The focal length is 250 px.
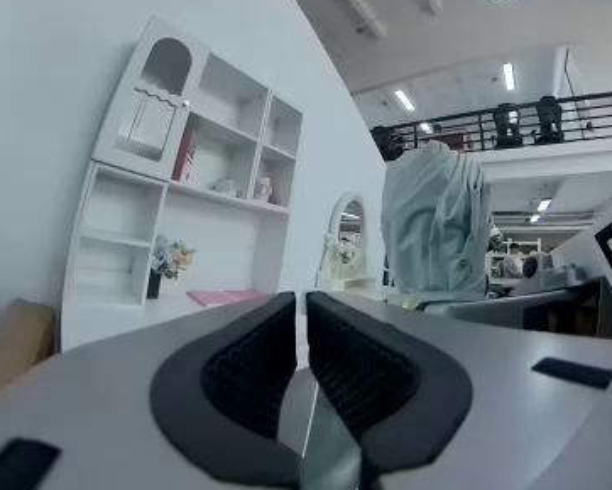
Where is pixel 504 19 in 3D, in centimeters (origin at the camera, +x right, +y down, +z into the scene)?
(439.0, -436.1, 318.7)

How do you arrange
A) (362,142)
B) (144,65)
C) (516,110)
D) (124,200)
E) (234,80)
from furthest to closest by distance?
(516,110)
(362,142)
(234,80)
(124,200)
(144,65)

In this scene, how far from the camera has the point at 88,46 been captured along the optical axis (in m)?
0.645

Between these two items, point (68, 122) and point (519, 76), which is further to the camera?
point (519, 76)

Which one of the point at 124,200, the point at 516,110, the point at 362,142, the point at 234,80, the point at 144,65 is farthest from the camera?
the point at 516,110

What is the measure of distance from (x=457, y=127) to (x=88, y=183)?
17.254 feet

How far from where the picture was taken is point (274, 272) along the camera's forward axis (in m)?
1.416

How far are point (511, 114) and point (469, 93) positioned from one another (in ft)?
7.075

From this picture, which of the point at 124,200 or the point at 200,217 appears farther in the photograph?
the point at 200,217

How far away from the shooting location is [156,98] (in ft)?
2.459

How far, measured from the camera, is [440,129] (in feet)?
14.015

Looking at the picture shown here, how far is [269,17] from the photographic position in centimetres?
131.9

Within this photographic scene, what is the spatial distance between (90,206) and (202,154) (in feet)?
1.913

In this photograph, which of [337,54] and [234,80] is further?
[337,54]

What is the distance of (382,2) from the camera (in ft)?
12.473

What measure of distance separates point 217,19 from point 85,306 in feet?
5.197

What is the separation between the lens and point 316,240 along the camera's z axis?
77.62 inches

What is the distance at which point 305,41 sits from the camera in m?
1.614

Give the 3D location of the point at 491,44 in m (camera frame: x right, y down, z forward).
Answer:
(4.036, -3.867, 3.563)

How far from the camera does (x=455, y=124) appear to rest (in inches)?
161.64

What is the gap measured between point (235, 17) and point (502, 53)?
225.84 inches

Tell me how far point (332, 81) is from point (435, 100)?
5208 millimetres

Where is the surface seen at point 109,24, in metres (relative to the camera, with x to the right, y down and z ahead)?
(-0.903, -0.916, 0.667)
